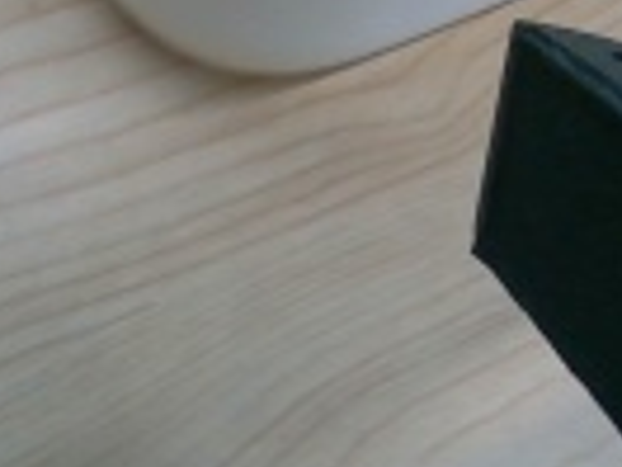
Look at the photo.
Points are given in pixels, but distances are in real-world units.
**Question:** How far does the spot at pixel <285, 247> sit from the spot at pixel <492, 7>?
**Answer:** 2.8 inches

**Question:** How far does the spot at pixel <388, 11> sit from the spot at pixel <303, 73>?
**Answer:** 0.8 inches

**Question:** How far does the spot at pixel <223, 172> sit from the spot at pixel <379, 370>?
**Answer:** 1.6 inches

**Question:** Which is closer: the spot at pixel <303, 73>, the spot at pixel <200, 417>?
**Answer:** The spot at pixel <200, 417>

**Question:** As seen in the photo, which lies farther from the camera: the spot at pixel <492, 7> or the spot at pixel <379, 370>?
**Answer:** The spot at pixel <492, 7>

**Question:** How far is the spot at pixel <388, 11> from where the picture was taken?
**Answer:** 7.0 inches

**Question:** What distance is the spot at pixel <223, 172> from the camera at?
**Answer:** 6.9 inches

**Question:** What distance is the spot at pixel <285, 247> from the camera at?
**Answer:** 6.9 inches

